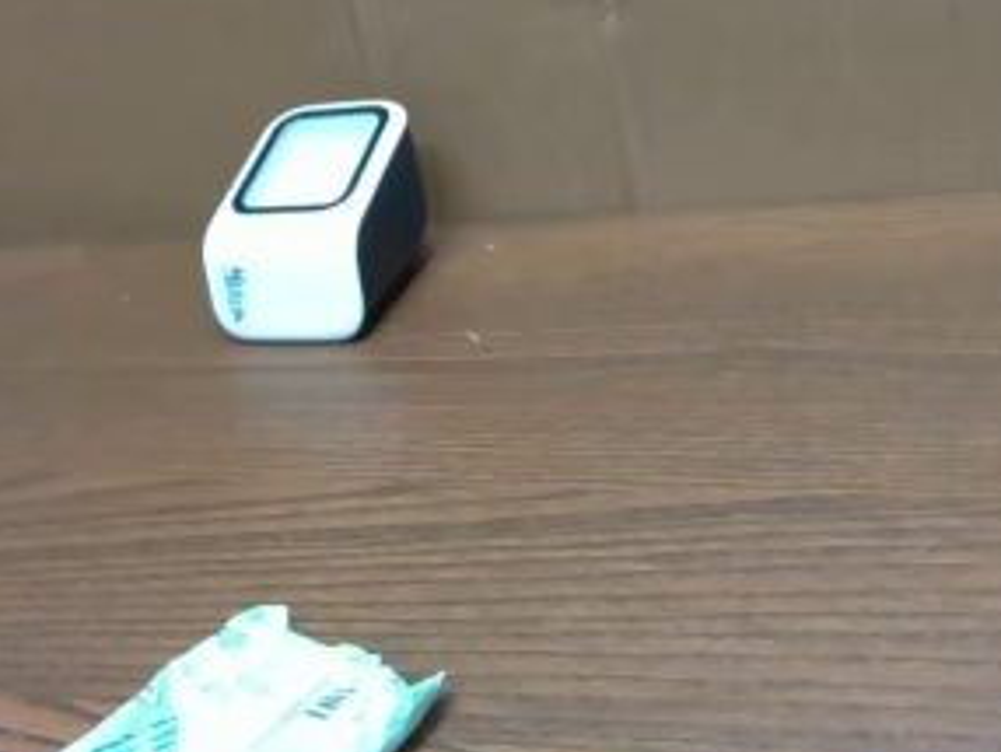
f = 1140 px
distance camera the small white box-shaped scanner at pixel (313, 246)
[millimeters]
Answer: Roughly 562 millimeters.
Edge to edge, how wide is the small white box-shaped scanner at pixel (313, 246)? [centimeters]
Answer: Roughly 11.3 centimeters.
